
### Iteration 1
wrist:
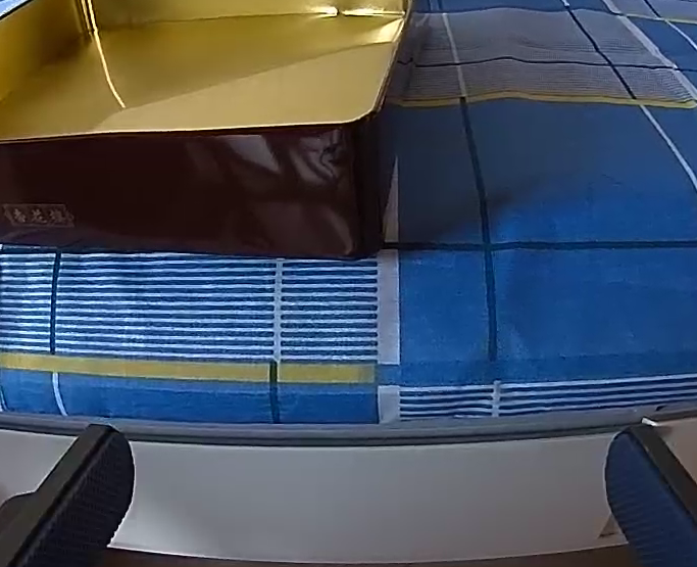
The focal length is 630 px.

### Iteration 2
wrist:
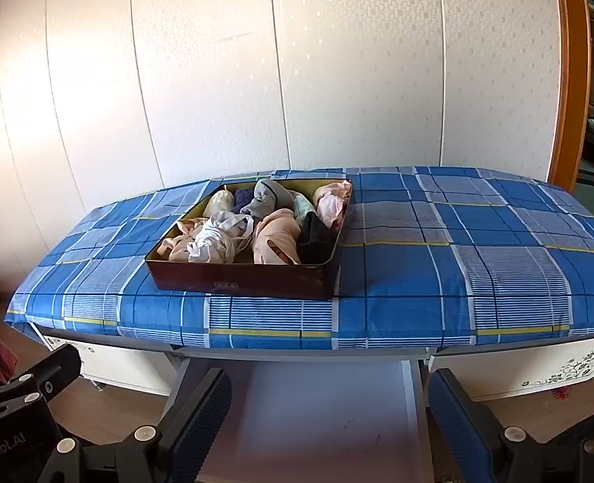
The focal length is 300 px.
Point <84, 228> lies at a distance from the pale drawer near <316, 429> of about thirty inches.
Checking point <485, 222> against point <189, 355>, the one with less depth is point <485, 222>.
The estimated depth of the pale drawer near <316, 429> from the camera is seventeen inches.
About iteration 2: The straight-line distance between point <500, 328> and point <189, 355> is twenty inches.
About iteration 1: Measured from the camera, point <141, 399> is nine inches away.
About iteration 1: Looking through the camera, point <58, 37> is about seventeen inches away.
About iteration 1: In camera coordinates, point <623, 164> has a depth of ten inches.
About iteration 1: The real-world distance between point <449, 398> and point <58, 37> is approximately sixteen inches.
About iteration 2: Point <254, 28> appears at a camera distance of twenty-one inches.
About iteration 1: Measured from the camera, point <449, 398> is nine inches away.
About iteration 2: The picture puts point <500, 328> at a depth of twelve inches.
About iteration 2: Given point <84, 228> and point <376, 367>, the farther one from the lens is point <84, 228>.
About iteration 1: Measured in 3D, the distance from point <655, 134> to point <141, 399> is ten inches.
